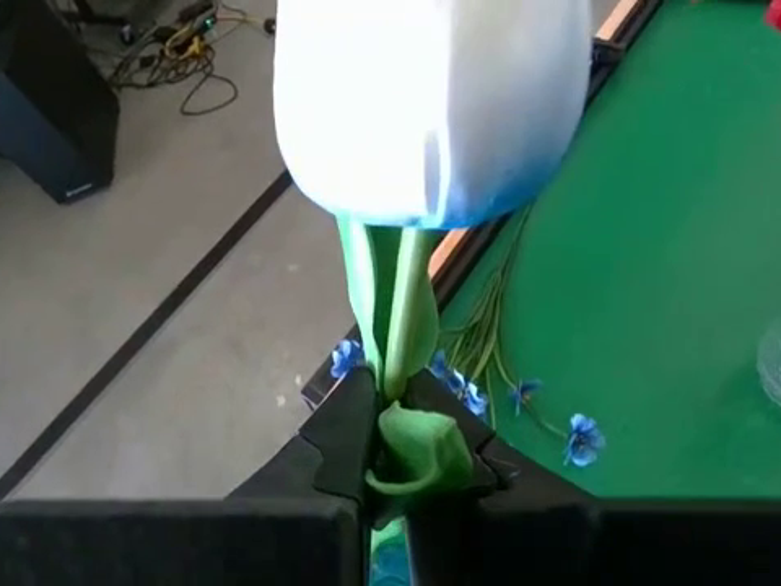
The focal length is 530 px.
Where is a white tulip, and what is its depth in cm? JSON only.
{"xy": [428, 101], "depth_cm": 7.4}
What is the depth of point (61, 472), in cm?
150.9
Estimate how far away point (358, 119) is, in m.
0.079
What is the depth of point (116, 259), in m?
1.918
